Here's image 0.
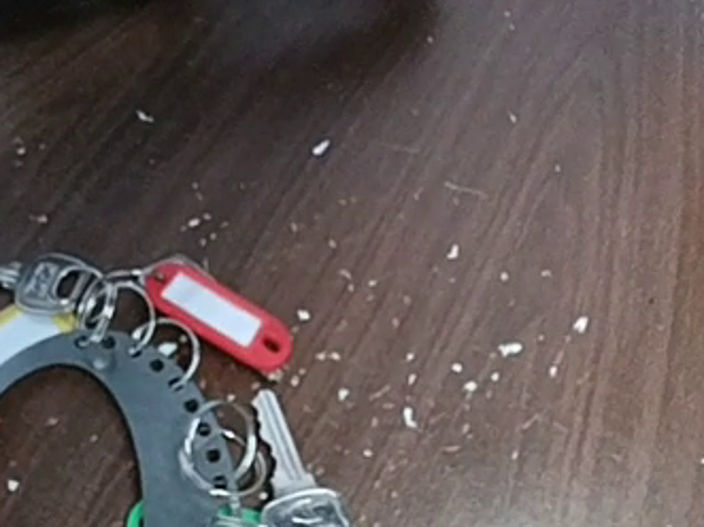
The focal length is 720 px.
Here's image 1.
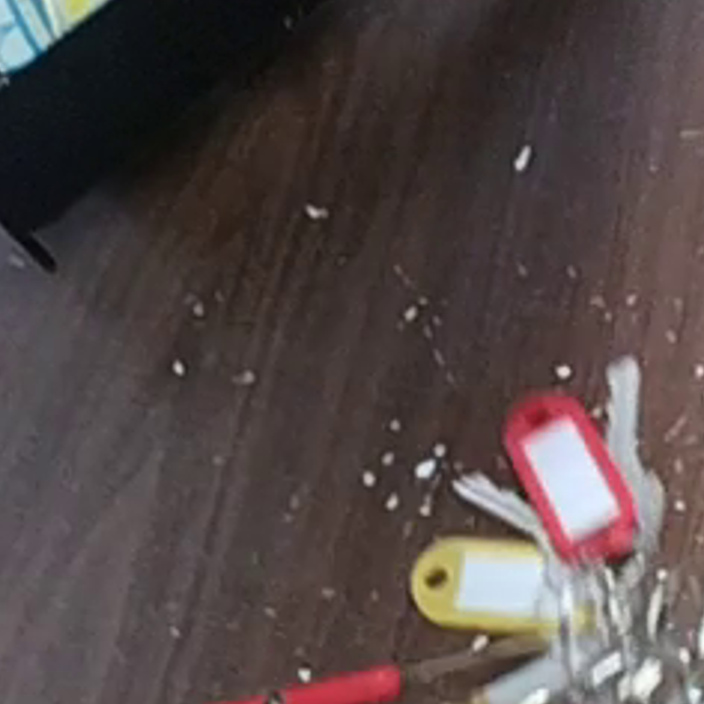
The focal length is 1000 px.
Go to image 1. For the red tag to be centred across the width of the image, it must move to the left.
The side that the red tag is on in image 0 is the left.
